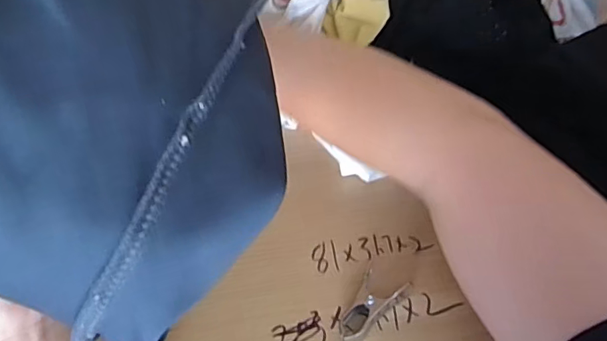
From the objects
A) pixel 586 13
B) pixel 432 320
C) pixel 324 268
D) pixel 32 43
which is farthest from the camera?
pixel 586 13

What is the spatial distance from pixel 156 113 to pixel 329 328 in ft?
0.674

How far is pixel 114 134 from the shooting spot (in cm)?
10.2

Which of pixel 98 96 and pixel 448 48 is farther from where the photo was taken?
pixel 448 48

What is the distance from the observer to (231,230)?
0.364ft

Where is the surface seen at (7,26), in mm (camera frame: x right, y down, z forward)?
(-58, -28, 95)

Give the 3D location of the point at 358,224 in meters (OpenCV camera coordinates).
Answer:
(0.037, 0.037, 0.335)

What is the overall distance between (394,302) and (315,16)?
0.205 meters

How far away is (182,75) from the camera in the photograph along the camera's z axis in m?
0.114

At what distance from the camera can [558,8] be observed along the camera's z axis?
0.377 meters

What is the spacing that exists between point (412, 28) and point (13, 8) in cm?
29.7

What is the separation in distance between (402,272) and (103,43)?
240 mm

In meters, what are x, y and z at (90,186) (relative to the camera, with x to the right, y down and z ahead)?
(-0.043, 0.003, 0.099)

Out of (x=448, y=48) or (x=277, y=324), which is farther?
(x=448, y=48)

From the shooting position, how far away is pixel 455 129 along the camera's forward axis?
24.9cm

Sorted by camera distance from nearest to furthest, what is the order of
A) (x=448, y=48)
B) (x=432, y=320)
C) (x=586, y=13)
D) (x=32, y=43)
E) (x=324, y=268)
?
(x=32, y=43)
(x=432, y=320)
(x=324, y=268)
(x=448, y=48)
(x=586, y=13)

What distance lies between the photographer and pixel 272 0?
1.190 ft

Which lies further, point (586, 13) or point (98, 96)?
point (586, 13)

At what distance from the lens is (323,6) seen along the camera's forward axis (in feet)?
1.156

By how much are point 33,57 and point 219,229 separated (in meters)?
0.052

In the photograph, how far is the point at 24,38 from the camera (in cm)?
9.7

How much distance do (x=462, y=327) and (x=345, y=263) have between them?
3.05 inches

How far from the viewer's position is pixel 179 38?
4.61 inches
